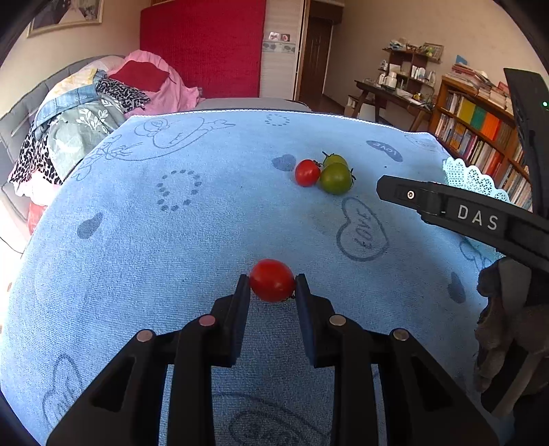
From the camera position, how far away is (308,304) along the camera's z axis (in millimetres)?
89

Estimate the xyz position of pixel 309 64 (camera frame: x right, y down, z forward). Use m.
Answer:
(0.902, -3.916, 3.950)

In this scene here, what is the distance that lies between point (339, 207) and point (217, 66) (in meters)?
2.948

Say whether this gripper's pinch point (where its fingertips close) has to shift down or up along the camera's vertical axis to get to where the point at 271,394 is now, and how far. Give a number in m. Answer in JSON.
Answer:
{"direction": "down", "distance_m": 0.062}

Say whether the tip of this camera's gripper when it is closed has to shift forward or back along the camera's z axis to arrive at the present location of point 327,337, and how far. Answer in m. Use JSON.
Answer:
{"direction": "back", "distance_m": 0.060}

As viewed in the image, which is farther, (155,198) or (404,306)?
(155,198)

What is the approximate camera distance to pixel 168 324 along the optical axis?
11.3 cm

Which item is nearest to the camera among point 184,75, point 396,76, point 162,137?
point 162,137

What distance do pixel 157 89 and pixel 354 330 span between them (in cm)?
167.5

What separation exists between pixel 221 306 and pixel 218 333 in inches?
0.70

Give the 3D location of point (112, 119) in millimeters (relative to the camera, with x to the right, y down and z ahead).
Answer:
(-666, -447, 607)

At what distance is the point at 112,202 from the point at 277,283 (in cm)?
19.1

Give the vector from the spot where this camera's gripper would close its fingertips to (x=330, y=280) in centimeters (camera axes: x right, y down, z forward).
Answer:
(4.4, 0.6, 2.0)

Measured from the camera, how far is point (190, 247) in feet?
0.508

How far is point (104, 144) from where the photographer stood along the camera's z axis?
0.261 metres

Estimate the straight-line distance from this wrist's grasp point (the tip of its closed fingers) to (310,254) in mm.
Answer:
48

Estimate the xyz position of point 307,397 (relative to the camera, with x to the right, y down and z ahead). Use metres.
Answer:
(0.021, 0.102, 0.094)

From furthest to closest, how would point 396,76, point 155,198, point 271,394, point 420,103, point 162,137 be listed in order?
point 396,76 > point 420,103 > point 162,137 > point 155,198 > point 271,394

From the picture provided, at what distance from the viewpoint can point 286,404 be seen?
3.55 inches

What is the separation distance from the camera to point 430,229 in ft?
0.659

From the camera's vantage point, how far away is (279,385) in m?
0.098

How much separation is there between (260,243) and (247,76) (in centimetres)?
295.1

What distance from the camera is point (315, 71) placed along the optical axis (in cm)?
408.3

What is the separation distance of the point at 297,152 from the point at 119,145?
11.20 inches

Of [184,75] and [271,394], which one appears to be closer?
[271,394]

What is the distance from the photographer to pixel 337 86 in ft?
11.728
